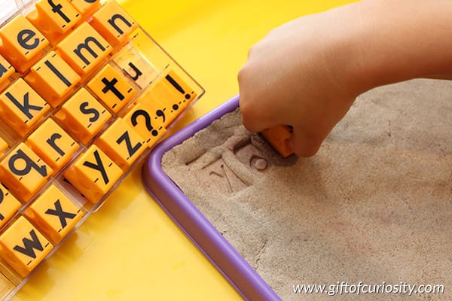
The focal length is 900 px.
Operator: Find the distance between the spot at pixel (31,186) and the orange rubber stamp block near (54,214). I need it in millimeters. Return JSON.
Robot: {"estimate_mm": 23}
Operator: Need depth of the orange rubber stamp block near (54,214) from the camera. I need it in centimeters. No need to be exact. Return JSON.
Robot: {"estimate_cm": 58}
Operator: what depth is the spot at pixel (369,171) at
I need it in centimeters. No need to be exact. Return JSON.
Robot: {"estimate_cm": 65}
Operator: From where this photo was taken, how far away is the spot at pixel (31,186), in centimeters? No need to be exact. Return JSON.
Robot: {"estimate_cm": 58}
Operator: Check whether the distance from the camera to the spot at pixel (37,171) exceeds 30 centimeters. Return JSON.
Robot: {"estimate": true}
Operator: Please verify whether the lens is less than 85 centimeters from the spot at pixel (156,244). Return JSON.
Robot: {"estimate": true}
